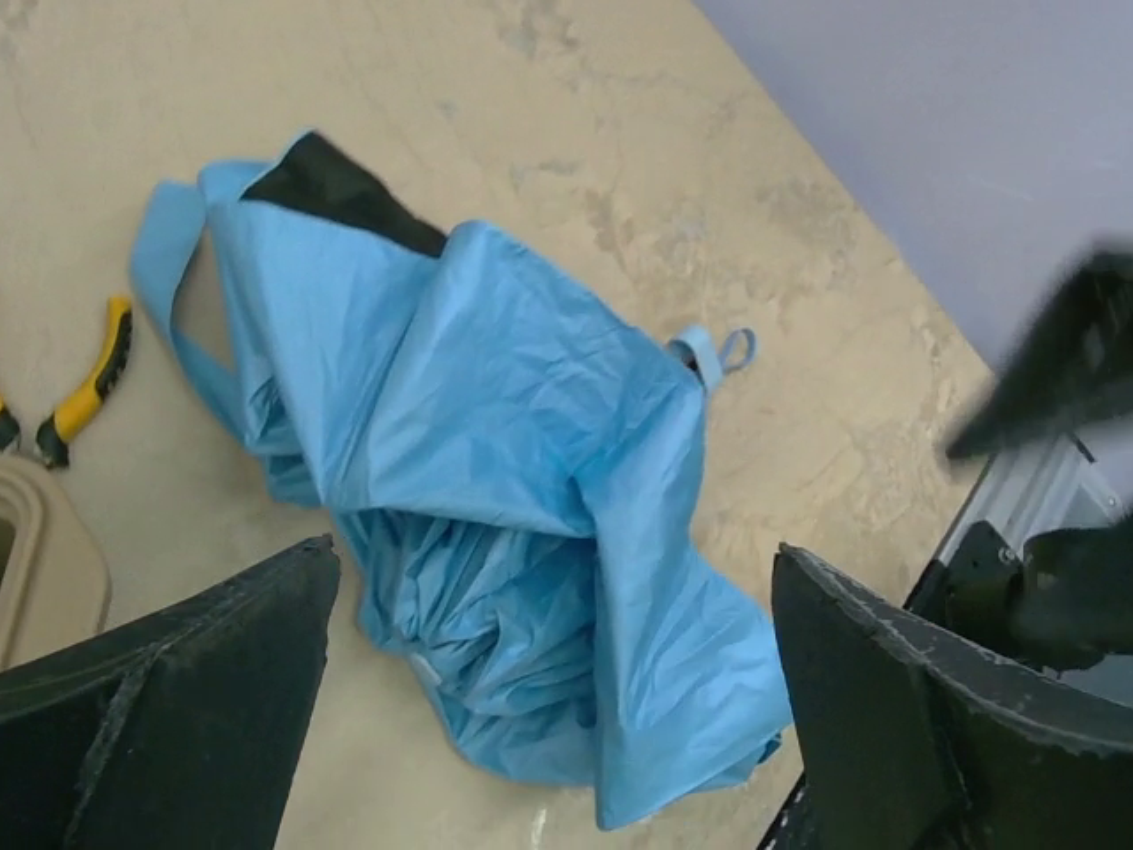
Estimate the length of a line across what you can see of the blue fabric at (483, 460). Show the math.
Actual span ≈ 19.4 cm
Opposite edges: (352, 552), (653, 342)
Span in the image = √((653 - 352)² + (552 - 342)²) = 367 px
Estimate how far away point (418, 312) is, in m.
0.33
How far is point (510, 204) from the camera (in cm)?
56.6
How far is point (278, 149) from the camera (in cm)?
49.5
